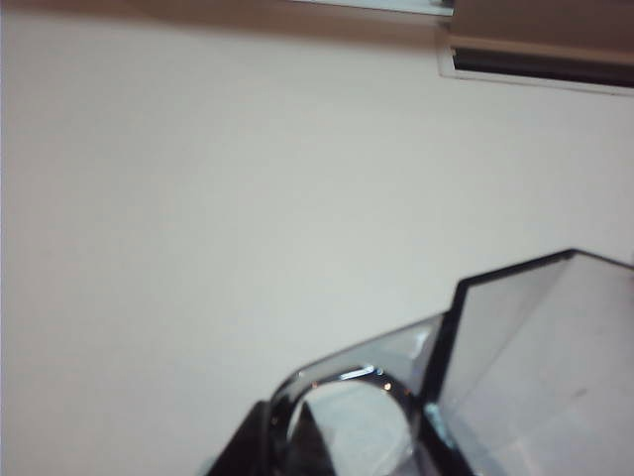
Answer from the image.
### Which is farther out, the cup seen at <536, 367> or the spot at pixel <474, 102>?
The spot at pixel <474, 102>.

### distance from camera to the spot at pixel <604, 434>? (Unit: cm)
17.8 centimeters.

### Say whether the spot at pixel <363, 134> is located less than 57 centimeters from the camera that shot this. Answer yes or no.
Yes.

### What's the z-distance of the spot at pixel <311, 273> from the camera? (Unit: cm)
23.2 centimeters.

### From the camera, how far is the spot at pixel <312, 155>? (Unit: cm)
30.6 centimeters.

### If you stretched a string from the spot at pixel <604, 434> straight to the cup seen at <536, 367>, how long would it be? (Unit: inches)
1.3 inches.

